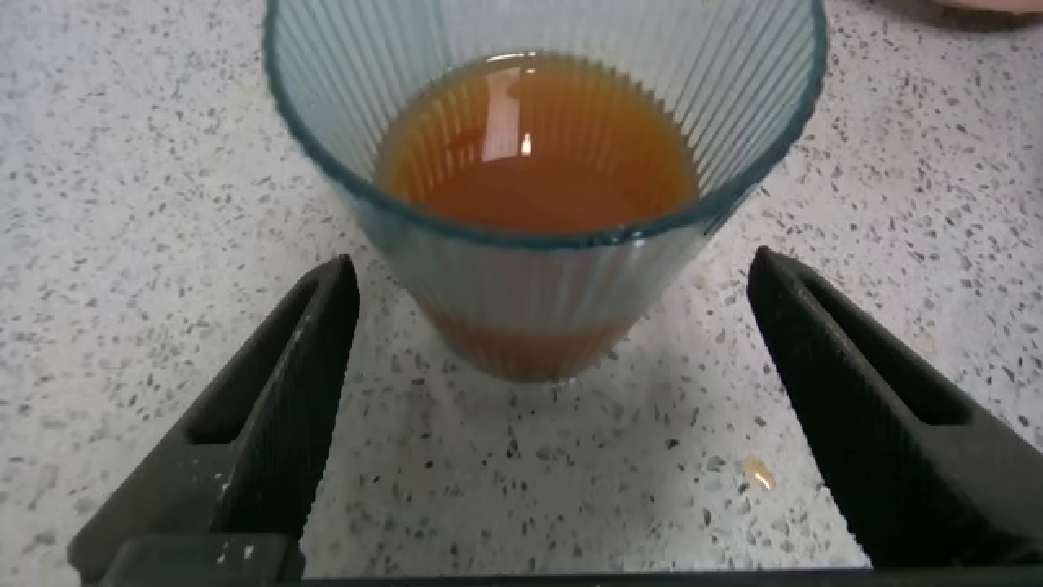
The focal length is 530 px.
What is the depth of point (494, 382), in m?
0.165
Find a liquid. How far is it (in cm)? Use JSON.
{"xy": [533, 149], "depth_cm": 13.4}
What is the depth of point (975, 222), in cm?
18.4
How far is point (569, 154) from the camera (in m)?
0.133
